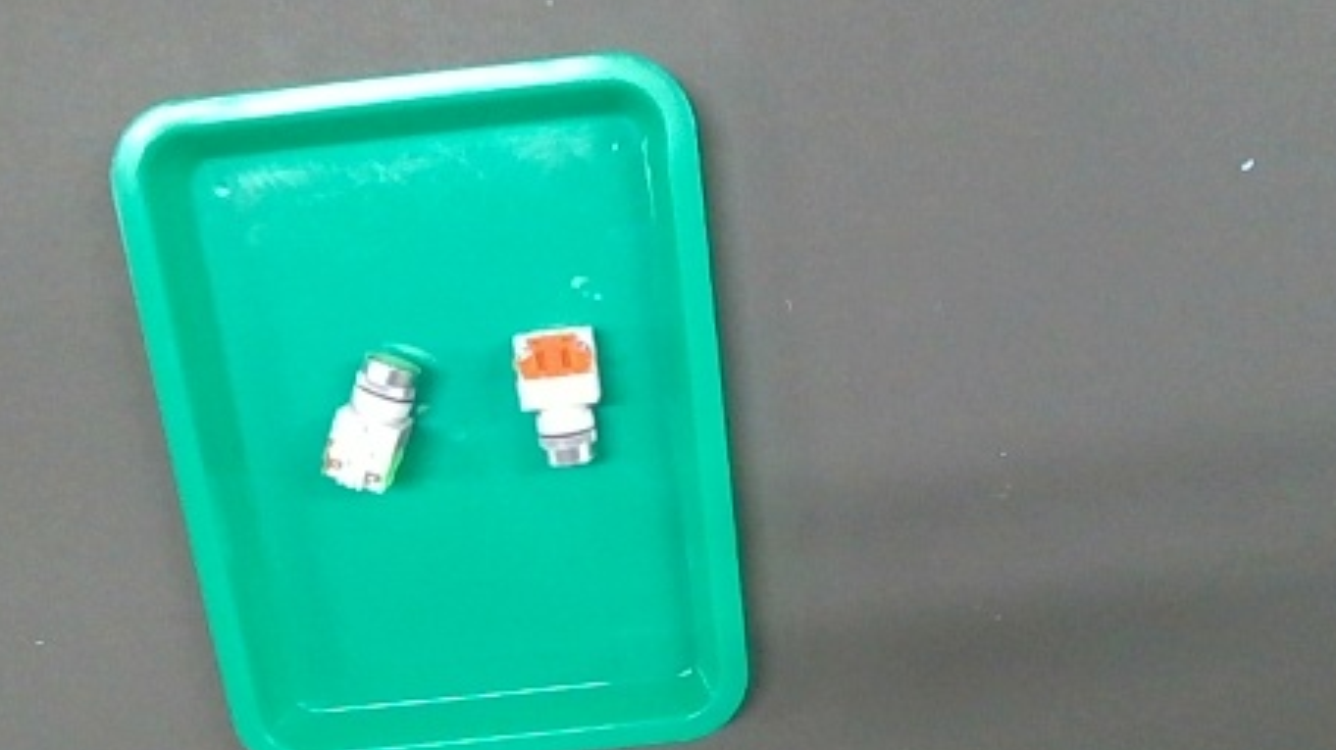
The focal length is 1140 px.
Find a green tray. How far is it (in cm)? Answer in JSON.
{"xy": [507, 607], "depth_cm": 59.3}
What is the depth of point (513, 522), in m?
0.581
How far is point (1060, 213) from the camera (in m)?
0.545
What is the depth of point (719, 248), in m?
0.547
